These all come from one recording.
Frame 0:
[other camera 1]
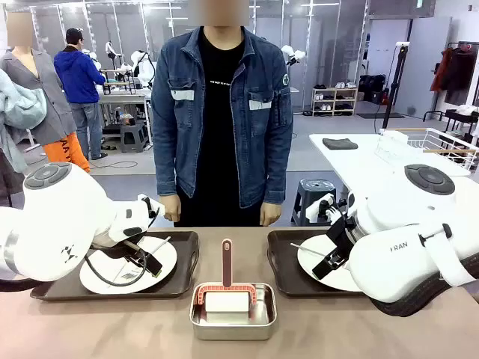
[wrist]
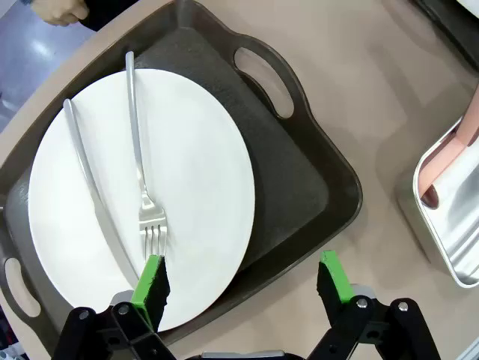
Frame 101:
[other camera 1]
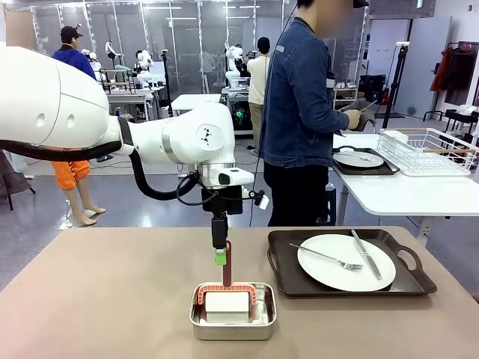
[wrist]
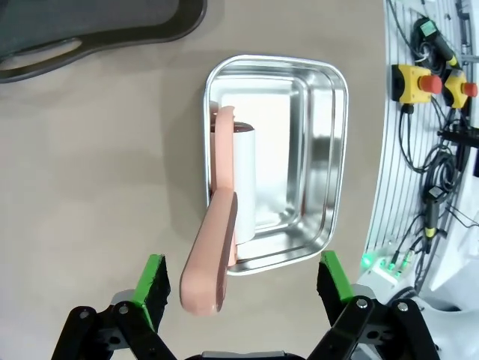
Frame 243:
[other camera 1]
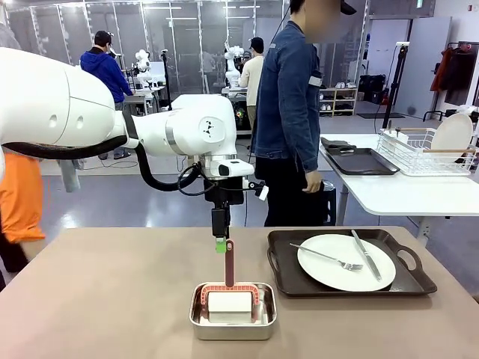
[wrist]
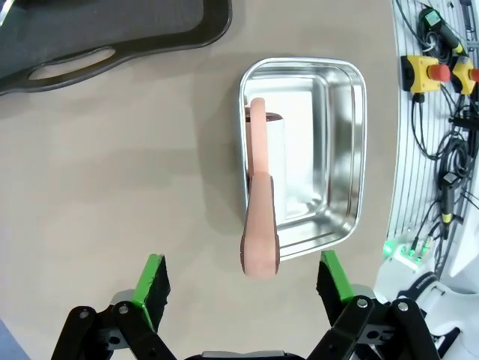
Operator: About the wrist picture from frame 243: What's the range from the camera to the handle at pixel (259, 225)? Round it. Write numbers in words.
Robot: Five inches
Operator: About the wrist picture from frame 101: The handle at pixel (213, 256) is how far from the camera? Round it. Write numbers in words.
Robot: Five inches
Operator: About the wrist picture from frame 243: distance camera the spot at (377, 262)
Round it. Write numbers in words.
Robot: Sixteen inches
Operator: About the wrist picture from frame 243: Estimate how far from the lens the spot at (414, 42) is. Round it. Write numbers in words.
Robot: Eighteen inches
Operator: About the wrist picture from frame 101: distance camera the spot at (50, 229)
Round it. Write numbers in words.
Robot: Nine inches
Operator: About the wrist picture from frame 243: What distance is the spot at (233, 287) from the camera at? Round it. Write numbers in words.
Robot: Thirteen inches
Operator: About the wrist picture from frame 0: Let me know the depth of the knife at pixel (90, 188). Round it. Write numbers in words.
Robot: Ten inches
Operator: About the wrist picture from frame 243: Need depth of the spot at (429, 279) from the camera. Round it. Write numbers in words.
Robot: Twenty inches
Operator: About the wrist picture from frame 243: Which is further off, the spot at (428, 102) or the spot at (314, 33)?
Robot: The spot at (428, 102)
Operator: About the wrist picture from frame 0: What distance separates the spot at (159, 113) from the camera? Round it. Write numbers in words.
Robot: Ten inches
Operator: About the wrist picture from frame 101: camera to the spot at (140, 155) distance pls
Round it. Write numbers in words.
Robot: Nine inches
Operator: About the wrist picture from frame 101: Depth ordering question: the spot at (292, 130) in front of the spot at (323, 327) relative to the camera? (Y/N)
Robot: Y
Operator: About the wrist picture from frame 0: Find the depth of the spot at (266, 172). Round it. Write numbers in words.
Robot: Ten inches
